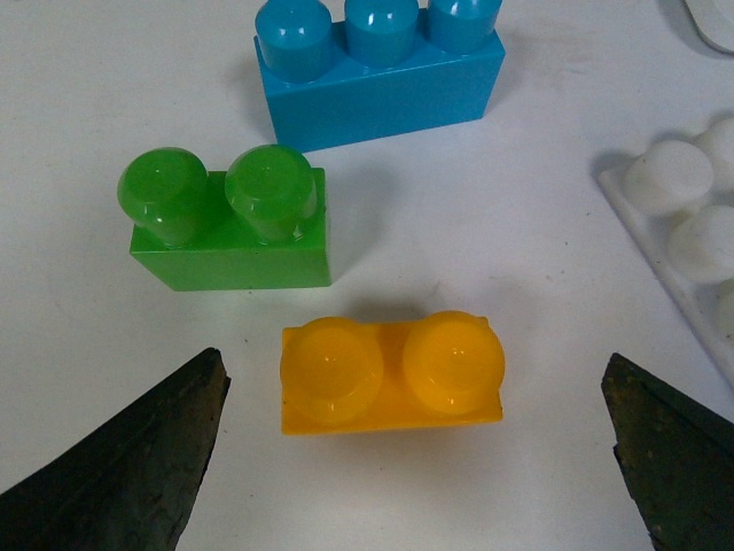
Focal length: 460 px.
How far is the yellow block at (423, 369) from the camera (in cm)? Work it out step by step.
Real size ≈ 5.7 cm
Edges: (281, 377), (504, 366)
Size in pixels = √((504 - 281)² + (377 - 366)²) = 223 px
Distance from the camera = focal length · real size / size in pixels = 460 · 5.7 / 223 = 11.8 cm
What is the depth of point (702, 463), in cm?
7.4
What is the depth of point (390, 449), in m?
0.162
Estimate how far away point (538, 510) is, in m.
0.156
